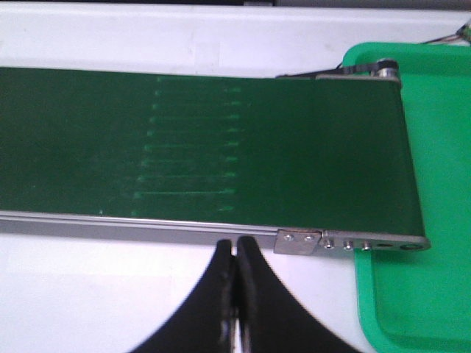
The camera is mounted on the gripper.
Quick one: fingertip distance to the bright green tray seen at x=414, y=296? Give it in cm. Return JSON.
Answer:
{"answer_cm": 26.7}
